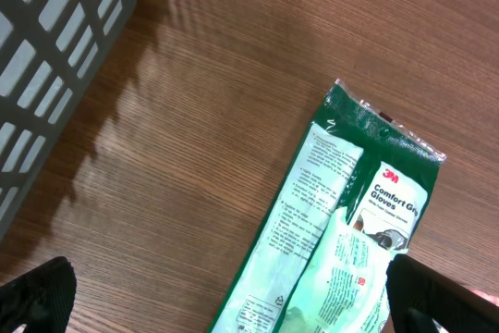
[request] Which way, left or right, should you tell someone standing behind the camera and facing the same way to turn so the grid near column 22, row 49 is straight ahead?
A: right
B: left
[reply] B
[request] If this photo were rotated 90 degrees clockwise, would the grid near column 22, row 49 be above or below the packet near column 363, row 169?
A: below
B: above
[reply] B
